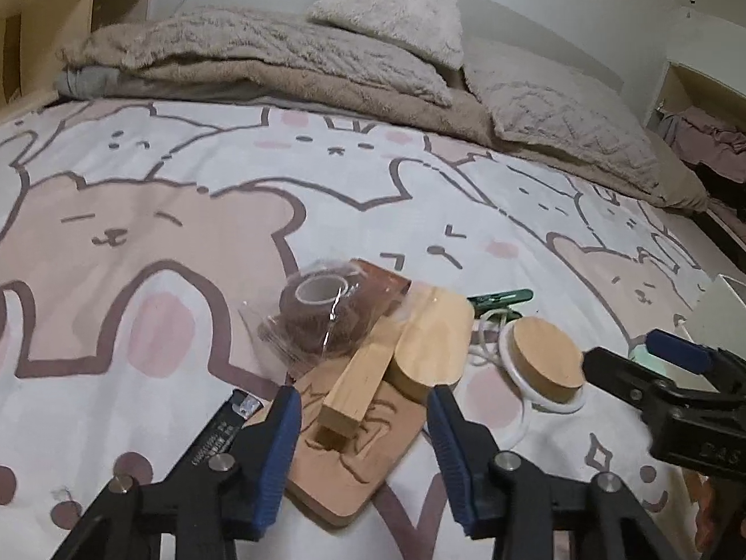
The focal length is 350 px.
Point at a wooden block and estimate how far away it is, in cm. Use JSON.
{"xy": [343, 410], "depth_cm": 13.7}
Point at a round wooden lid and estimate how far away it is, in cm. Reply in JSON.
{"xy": [546, 356], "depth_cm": 20.8}
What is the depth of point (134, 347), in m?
0.17
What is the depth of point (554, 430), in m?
0.19
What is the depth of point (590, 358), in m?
0.15
